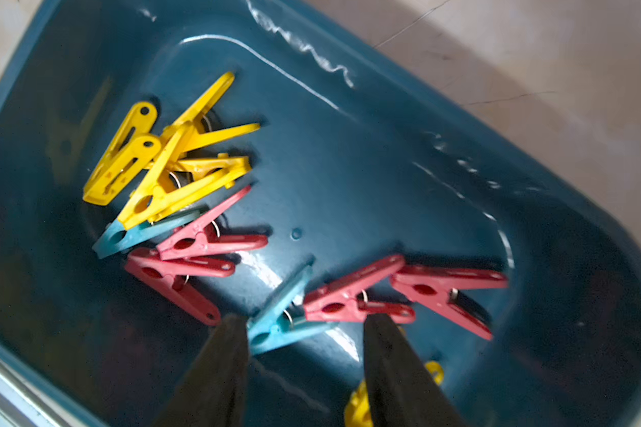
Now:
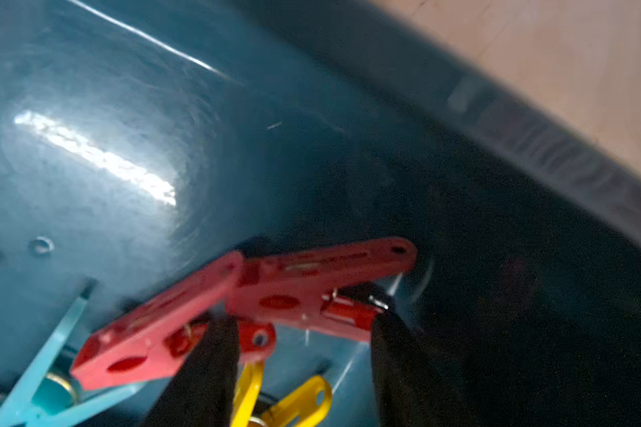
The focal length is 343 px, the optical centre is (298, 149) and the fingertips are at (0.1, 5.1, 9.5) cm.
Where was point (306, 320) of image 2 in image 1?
[439, 306]
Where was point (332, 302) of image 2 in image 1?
[454, 298]
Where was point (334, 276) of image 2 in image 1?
[457, 282]
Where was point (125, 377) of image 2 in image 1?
[331, 316]
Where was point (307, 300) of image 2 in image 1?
[440, 292]
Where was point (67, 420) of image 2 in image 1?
[291, 338]
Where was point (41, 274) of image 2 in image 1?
[292, 248]
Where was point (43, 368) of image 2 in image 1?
[282, 303]
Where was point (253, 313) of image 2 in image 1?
[407, 293]
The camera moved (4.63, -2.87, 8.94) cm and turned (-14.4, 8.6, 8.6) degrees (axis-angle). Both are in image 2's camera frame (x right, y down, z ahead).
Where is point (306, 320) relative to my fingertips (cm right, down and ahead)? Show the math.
In image 1: (439, 306)
Lens distortion: small
With the camera's turn undone = (439, 306) rotated by (14.4, -8.6, -8.6) degrees = (388, 190)
Shift in y = 190 - 320 = -130 px
Pixels from centre = 190 - 149 = 41 px
Depth = (focal length * move down - pixels from centre * move ahead) / shift = (343 * (-2.87) - 41 * 8.94) / (-130) = (-984.41 - 366.54) / (-130) = -1350.95 / (-130) = 10.4 cm
Right of the camera ~ 0.2 cm
Down from the camera ~ 4.8 cm
Offset = (right, down, depth) - fingertips = (0.2, 4.8, 10.4) - (0.1, 5.1, 9.5) = (0.1, -0.3, 0.9) cm
Would closing now pinch that exact spot? maybe
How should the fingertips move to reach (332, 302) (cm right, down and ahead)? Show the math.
In image 1: (454, 298)
Lens distortion: small
With the camera's turn undone = (454, 298) rotated by (14.4, -8.6, -8.6) degrees = (400, 181)
Shift in y = 181 - 302 = -121 px
Pixels from centre = 181 - 149 = 32 px
Depth = (focal length * move down - pixels from centre * move ahead) / shift = (343 * (-2.87) - 32 * 8.94) / (-121) = (-984.41 - 286.08) / (-121) = -1270.49 / (-121) = 10.5 cm
Right of the camera ~ 1.0 cm
Down from the camera ~ 4.4 cm
Offset = (right, down, depth) - fingertips = (1.0, 4.4, 10.5) - (0.1, 5.1, 9.5) = (0.9, -0.7, 1.0) cm
Would closing now pinch that exact spot? maybe
